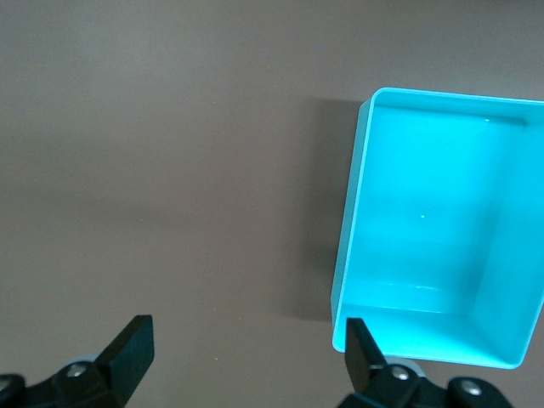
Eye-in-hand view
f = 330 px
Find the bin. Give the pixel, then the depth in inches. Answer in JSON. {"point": [433, 229], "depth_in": 18.5}
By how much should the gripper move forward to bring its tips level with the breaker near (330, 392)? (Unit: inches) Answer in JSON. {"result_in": null}
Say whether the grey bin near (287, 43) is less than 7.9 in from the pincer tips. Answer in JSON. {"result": null}
